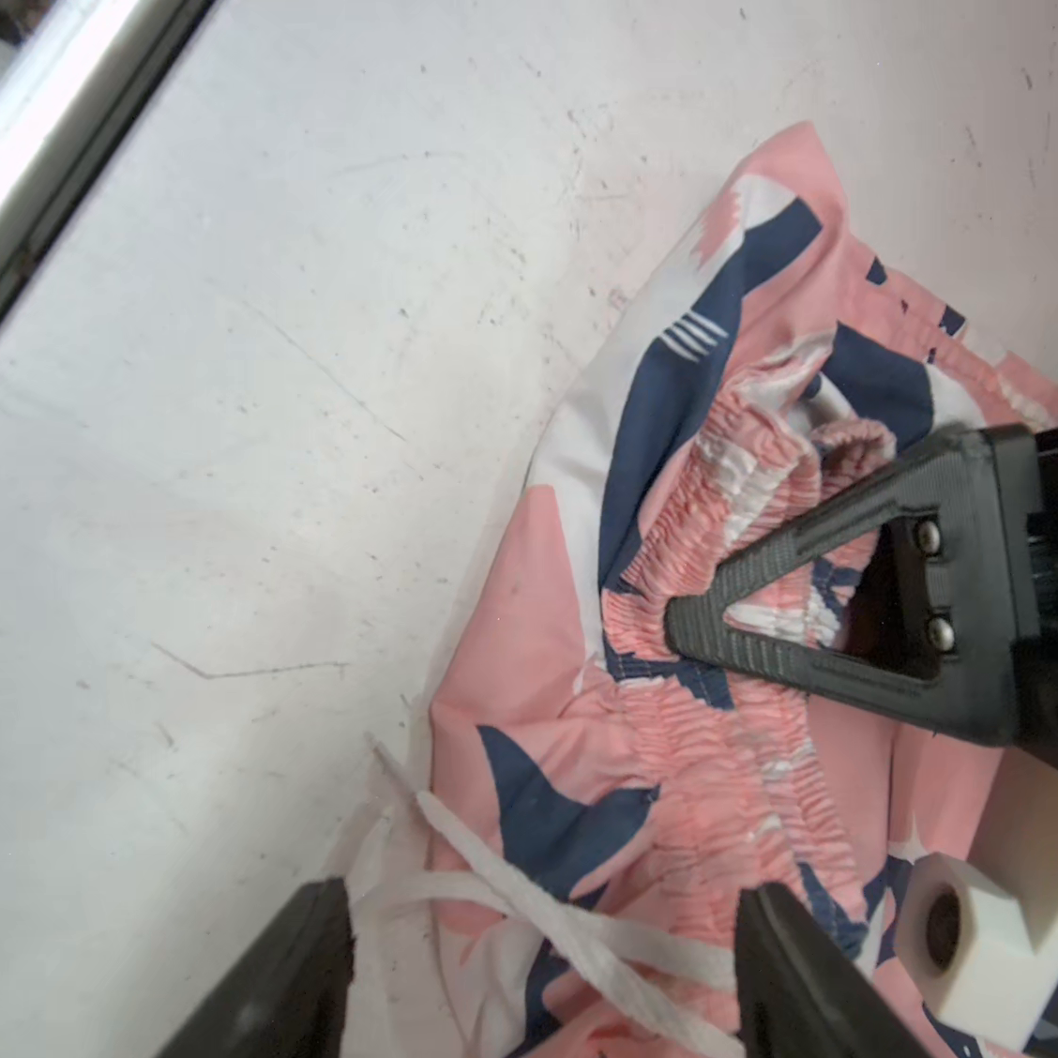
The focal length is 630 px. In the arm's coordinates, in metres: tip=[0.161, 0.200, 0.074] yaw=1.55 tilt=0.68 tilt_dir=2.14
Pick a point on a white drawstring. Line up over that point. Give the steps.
White drawstring: pixel (533, 907)
Spot straight below the gripper: (409, 762)
Gap right in the picture ≈ 0.013 m
Gap up in the picture ≈ -0.021 m
Picture right, in the arm's axes = (cos(yaw), sin(yaw)) = (cos(1.55), sin(1.55)) = (0.021, 1.000)
Picture up, in the arm's axes = (-sin(yaw), cos(yaw)) = (-1.000, 0.021)
Move = gap right × picture right + gap up × picture up = 0.013 × (0.021, 1.000) + (-0.021) × (-1.000, 0.021) = (0.021, 0.013) m
Target = tip + move = (0.161, 0.200) + (0.021, 0.013) = (0.182, 0.213) m
Distance to move = √(0.021² + 0.013²) = 0.025 m
Already lined up (within 0.02 m)? 0.025 ≥ 0.02, so no
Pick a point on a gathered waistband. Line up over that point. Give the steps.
Gathered waistband: pixel (710, 780)
Spot straight below the gripper: (409, 762)
Gap right in the picture ≈ 0.061 m
Gap up in the picture ≈ -0.005 m
Picture right, in the arm's axes = (cos(yaw), sin(yaw)) = (cos(1.55), sin(1.55)) = (0.021, 1.000)
Picture up, in the arm's axes = (-sin(yaw), cos(yaw)) = (-1.000, 0.021)
Move = gap right × picture right + gap up × picture up = 0.061 × (0.021, 1.000) + (-0.005) × (-1.000, 0.021) = (0.006, 0.061) m
Target = tip + move = (0.161, 0.200) + (0.006, 0.061) = (0.167, 0.261) m
Distance to move = √(0.006² + 0.061²) = 0.061 m
Already lined up (within 0.02 m)? 0.061 ≥ 0.02, so no
